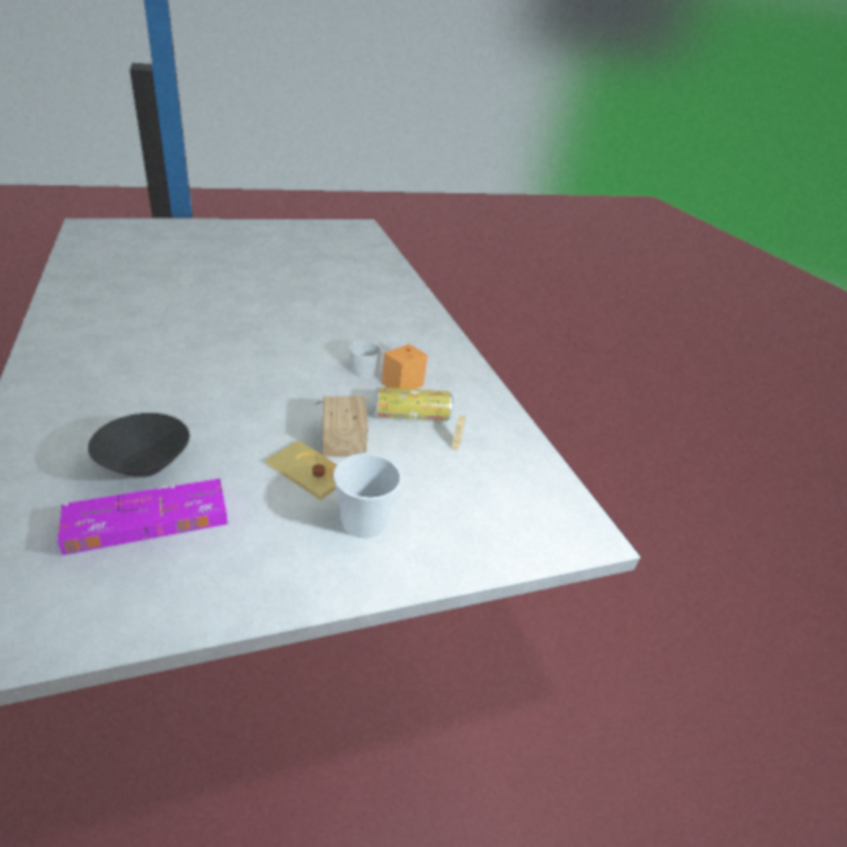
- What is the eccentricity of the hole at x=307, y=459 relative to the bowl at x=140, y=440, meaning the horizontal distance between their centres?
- 23 centimeters.
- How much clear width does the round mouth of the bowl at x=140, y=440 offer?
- 13 centimeters.
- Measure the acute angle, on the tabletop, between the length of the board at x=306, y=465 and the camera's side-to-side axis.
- 36 deg.
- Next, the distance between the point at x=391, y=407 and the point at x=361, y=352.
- 20 centimeters.
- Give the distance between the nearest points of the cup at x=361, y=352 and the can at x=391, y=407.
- 9 centimeters.
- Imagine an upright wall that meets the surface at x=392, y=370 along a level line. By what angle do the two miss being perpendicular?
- 90 deg.
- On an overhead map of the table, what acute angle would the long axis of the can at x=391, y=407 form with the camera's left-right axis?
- 5 deg.
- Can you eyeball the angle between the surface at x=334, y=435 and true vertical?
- 2 deg.
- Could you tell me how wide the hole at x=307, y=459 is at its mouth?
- 3 centimeters.
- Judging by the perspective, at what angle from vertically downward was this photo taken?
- 54 deg.
